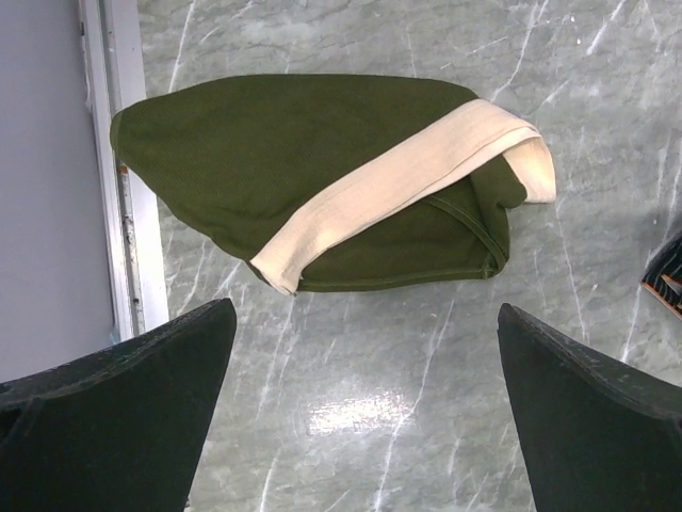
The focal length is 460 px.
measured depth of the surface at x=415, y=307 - 12.6in
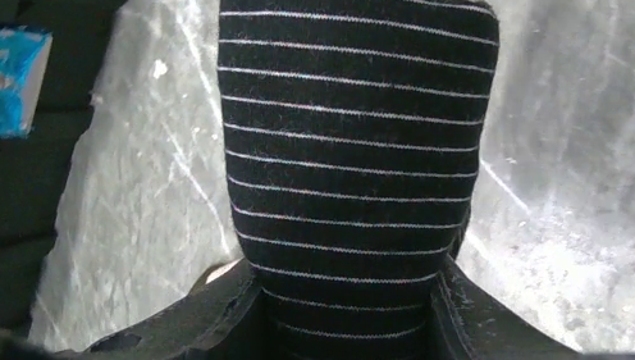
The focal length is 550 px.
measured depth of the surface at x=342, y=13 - 3.7in
